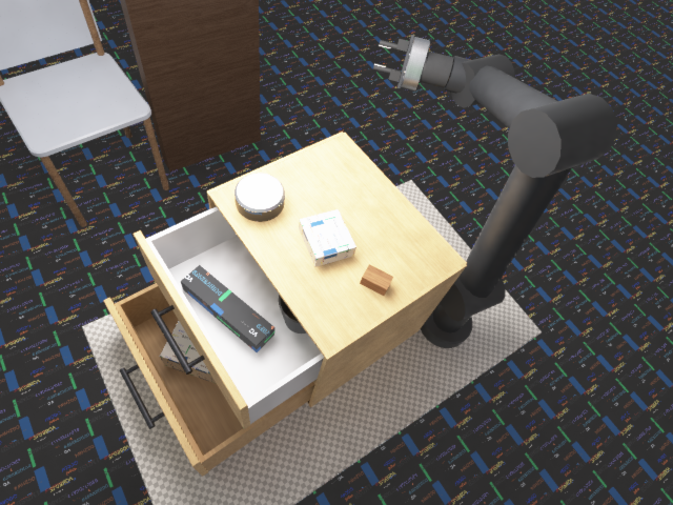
> Depth reading at the block at pixel (376,280) (metres)? Just the number.
0.74
> The spot at pixel (569,256) — depth (metres)? Just the number.
2.25
> please estimate depth for the spot at pixel (131,9)
Report lengths in metres. Just the number.
1.53
> Give the depth of the can at pixel (260,197) relative to the camera. Report lengths in metres. Just the number.
0.78
> Work out how far the box at pixel (326,238) is from the camera's viewpoint. Report lengths in metres. Just the number.
0.76
> How much extra depth does the spot at pixel (267,118) have over the spot at pixel (169,448) (metres)? Just the number.
1.59
> Between the spot at pixel (1,200) and the spot at pixel (120,325), which is nearer the lens?
spot at pixel (120,325)
